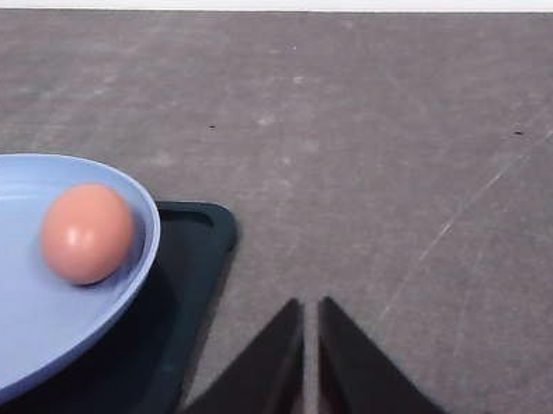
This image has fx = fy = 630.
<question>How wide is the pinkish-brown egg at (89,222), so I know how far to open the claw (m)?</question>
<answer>0.042</answer>
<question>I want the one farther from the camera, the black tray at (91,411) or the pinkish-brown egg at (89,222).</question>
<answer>pinkish-brown egg</answer>
